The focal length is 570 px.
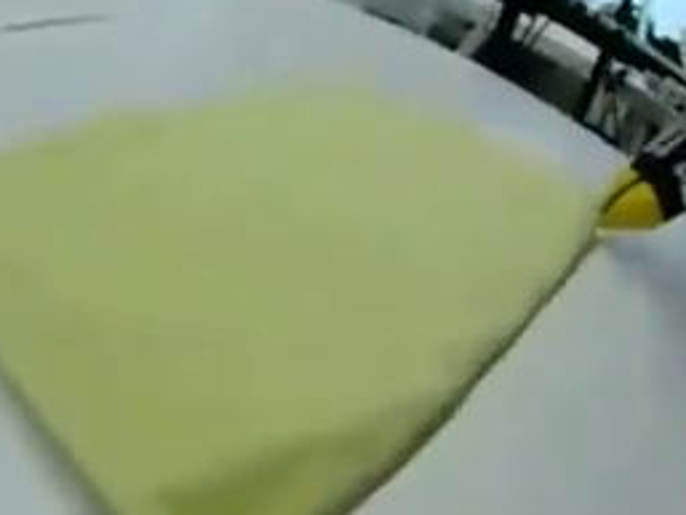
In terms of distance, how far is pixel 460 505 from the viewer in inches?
6.37

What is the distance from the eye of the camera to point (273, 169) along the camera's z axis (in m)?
0.288

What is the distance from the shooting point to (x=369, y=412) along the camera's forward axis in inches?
6.94

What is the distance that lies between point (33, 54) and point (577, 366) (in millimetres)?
401

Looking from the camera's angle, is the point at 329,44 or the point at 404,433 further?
the point at 329,44

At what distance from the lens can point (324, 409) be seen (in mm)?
171

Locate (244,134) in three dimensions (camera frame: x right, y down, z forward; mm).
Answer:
(-53, -70, 313)

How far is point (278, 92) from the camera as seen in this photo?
39.3 centimetres

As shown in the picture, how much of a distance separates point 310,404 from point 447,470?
50 mm

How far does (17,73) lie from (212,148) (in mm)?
162

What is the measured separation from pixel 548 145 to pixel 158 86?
0.369 m

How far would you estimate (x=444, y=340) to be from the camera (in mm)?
220

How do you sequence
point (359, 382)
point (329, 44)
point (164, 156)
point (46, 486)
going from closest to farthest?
point (46, 486)
point (359, 382)
point (164, 156)
point (329, 44)

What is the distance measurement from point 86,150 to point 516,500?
0.240 metres

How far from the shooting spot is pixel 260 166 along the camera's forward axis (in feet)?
0.938

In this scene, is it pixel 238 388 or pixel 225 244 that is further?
pixel 225 244

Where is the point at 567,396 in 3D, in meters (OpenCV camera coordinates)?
(0.098, 0.054, 0.224)

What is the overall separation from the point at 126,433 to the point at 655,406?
243mm

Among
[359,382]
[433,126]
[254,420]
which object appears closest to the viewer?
[254,420]

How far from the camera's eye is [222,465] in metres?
0.141

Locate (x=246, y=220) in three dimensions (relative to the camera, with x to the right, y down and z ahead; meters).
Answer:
(-0.041, -0.016, 0.241)

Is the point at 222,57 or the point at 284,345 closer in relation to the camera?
the point at 284,345

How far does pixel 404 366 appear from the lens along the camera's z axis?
0.652 ft
